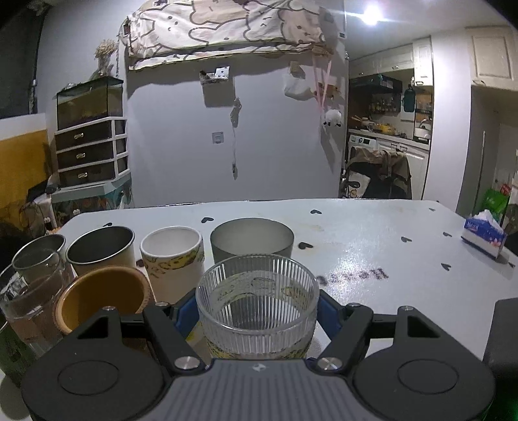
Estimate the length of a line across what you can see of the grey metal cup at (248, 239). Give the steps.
Actual size ~ 7.6 cm
Endpoints: (210, 242), (294, 236)
Size in pixels = sqrt((294 - 210)**2 + (242 - 236)**2) = 84 px
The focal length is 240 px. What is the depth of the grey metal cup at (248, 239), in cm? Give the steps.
Distance = focal length * actual size / size in pixels = 240 * 7.6 / 84 = 21.7 cm
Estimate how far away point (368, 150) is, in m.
1.18
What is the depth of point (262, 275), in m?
0.16
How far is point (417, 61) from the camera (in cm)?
141.8
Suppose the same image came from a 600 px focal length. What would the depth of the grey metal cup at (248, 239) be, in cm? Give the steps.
Distance = focal length * actual size / size in pixels = 600 * 7.6 / 84 = 54.3 cm
